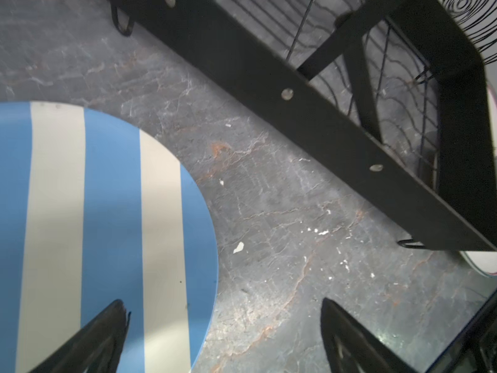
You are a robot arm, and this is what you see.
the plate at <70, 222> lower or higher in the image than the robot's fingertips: higher
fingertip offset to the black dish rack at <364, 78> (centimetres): right: 9, up: 9, forward: 8
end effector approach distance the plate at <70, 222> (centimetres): 5
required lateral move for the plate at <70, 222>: left
